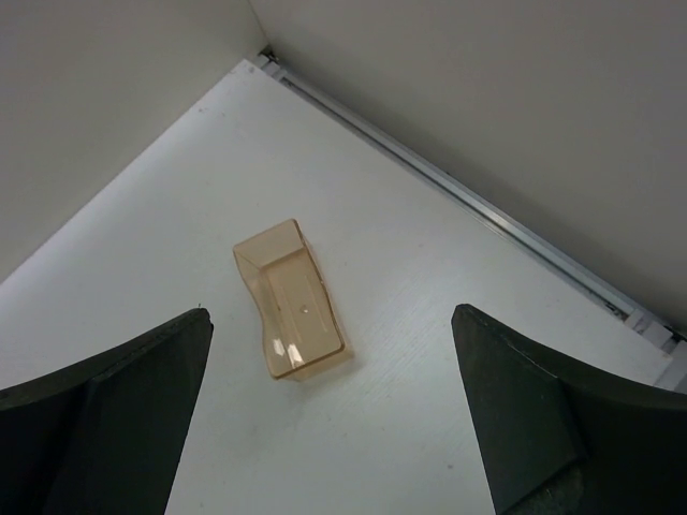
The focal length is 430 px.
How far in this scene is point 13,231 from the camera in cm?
59.1

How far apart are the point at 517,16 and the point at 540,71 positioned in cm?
4.6

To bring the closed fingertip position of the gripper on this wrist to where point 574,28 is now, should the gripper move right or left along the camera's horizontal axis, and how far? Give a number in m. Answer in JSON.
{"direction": "right", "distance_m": 0.160}

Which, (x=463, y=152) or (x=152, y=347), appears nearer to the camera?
(x=152, y=347)

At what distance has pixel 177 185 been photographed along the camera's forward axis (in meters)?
0.61

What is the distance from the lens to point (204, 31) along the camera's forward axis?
606 millimetres

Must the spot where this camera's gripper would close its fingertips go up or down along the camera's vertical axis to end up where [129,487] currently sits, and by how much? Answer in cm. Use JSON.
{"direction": "down", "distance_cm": 3.2}

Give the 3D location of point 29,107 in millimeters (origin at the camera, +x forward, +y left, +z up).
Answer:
(511, 385, 186)

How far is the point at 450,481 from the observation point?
1.334 ft

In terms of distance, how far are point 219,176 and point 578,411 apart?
59.5 cm

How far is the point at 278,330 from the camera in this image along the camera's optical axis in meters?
0.50

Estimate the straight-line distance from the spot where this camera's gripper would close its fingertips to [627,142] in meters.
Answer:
0.30

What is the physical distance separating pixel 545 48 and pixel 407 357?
0.31 metres

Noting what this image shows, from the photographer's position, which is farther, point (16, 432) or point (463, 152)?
point (463, 152)

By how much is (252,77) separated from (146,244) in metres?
0.30

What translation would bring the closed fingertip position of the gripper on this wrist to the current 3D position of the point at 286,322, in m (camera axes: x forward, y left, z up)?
(0.352, 0.065, -0.054)

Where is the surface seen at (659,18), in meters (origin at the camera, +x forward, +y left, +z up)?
(0.242, -0.181, 0.140)

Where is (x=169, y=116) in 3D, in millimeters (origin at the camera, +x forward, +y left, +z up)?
(651, 273, 223)

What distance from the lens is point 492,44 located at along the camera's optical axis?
1.143 feet

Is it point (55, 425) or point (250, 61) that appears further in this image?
point (250, 61)

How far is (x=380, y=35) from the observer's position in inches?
17.88

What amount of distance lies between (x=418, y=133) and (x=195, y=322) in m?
0.48

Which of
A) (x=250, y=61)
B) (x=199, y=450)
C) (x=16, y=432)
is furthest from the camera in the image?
(x=250, y=61)

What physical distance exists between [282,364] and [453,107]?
0.34 metres

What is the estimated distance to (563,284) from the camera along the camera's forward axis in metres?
0.45

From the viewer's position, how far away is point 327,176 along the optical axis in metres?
0.56

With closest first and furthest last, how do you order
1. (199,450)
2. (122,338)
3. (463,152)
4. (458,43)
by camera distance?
(458,43), (199,450), (463,152), (122,338)
